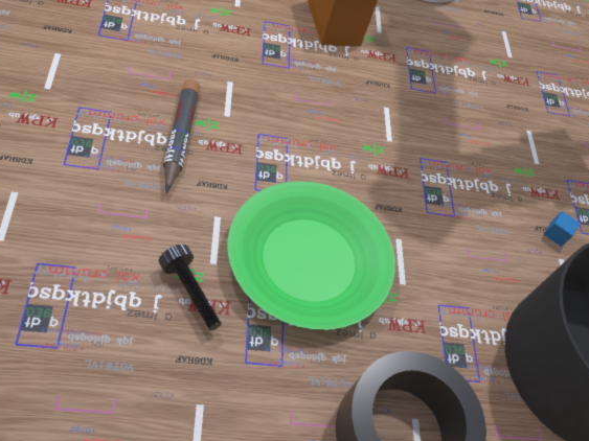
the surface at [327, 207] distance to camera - 590mm
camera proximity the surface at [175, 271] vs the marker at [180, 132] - The surface at [175, 271]
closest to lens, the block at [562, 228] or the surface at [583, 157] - The block at [562, 228]
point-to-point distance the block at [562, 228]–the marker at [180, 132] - 402mm
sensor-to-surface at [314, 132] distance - 658mm
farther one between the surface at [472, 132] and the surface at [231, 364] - The surface at [472, 132]
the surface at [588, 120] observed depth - 765mm
